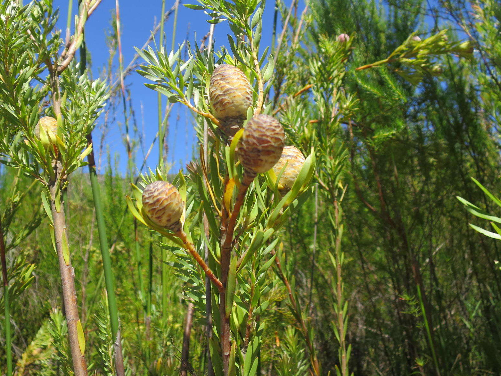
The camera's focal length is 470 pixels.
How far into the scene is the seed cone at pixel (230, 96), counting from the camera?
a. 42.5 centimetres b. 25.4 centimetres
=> b
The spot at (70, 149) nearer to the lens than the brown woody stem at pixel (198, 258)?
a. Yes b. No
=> b
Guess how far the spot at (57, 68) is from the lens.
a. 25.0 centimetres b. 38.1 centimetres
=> b
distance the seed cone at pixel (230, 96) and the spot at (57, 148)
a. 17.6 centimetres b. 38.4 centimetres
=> a
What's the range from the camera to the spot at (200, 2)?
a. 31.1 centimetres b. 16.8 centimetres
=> a
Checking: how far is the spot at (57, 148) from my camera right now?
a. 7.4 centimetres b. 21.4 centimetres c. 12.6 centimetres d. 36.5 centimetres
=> d
